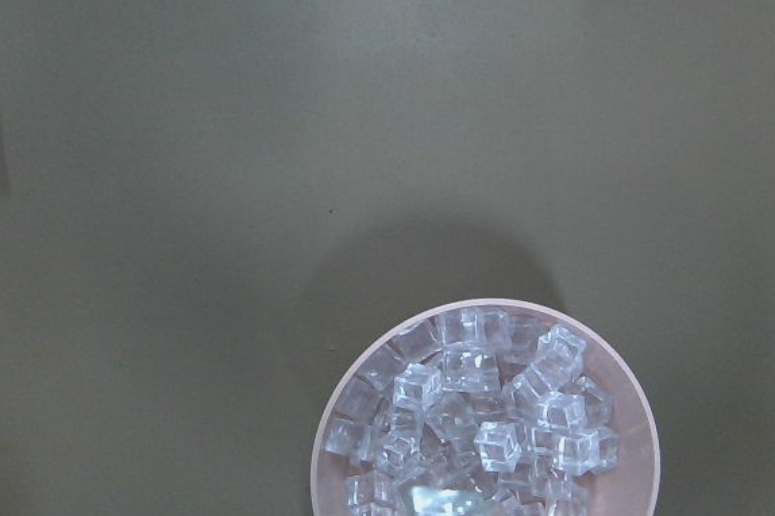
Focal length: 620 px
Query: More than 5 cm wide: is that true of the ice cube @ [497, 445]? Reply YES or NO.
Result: NO
